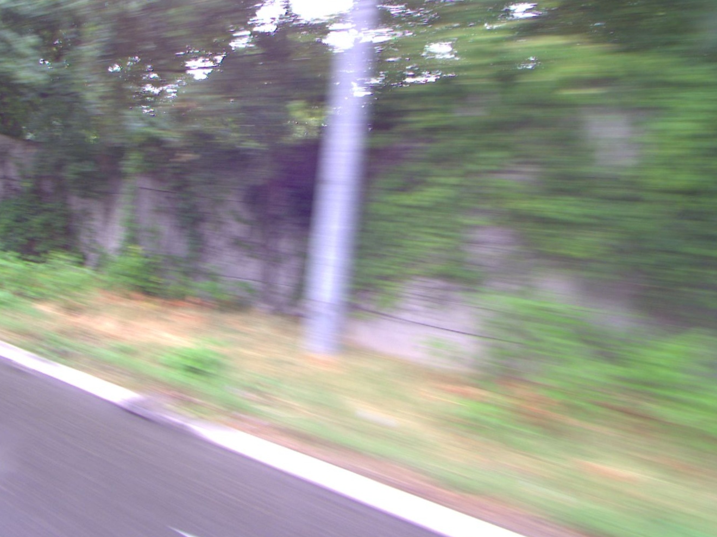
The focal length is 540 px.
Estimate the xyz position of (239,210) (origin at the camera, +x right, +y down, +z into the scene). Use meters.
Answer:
(-2.43, -1.14, 10.79)

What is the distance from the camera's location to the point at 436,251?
22.3 feet

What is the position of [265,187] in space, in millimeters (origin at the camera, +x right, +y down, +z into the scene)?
(-1630, -1357, 9219)

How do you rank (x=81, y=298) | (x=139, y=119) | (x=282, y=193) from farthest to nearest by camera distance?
(x=139, y=119) → (x=282, y=193) → (x=81, y=298)

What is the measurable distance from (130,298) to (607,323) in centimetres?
739

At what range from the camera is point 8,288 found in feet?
24.1

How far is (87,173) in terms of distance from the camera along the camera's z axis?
11415 millimetres

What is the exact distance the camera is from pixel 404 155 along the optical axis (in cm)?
718

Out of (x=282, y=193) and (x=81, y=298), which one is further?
(x=282, y=193)

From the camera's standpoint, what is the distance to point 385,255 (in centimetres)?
744

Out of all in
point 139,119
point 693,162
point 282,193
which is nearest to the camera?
point 693,162

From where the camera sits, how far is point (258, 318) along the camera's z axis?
29.6 feet

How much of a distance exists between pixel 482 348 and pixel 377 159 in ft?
9.93

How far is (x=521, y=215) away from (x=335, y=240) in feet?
6.93

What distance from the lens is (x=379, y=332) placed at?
24.4ft

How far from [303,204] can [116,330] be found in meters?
4.28

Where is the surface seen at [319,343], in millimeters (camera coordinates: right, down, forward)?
(-474, 861, 6375)

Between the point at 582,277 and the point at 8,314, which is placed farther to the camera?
the point at 8,314

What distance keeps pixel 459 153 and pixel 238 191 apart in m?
5.62

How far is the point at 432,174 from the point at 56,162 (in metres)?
8.81

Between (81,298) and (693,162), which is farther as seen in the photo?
(81,298)

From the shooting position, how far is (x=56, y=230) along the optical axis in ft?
40.3

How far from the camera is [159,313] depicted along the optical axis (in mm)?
8153
